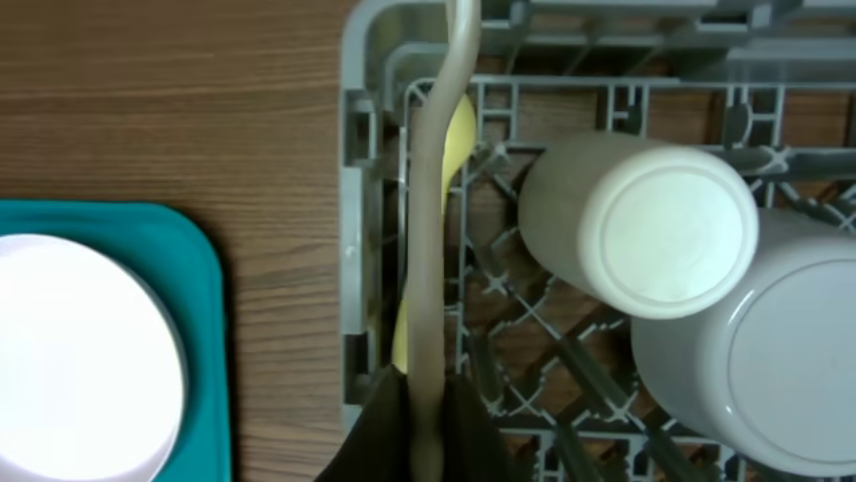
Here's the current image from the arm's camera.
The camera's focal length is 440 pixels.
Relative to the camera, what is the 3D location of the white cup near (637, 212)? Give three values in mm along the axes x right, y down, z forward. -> [68, -9, 138]
